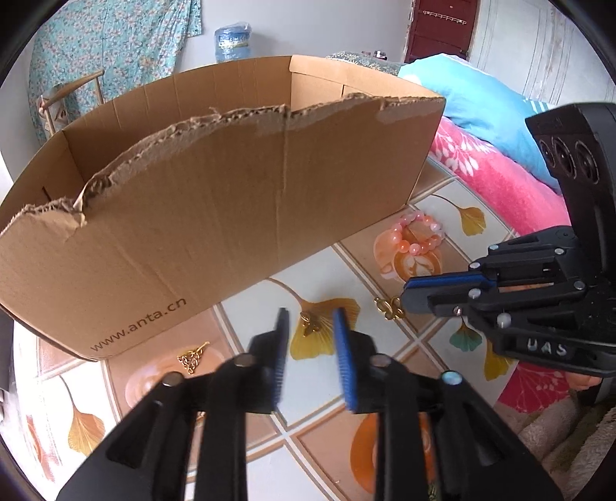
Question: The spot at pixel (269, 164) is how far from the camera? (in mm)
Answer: 90 millimeters

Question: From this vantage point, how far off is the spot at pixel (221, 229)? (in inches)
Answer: 4.0 inches

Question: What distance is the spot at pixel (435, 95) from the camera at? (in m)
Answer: 0.126 meters

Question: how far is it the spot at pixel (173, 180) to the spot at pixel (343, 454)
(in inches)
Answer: 5.8 inches

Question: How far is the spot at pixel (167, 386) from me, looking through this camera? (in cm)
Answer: 6.1 centimeters

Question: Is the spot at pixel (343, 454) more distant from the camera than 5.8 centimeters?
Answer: yes

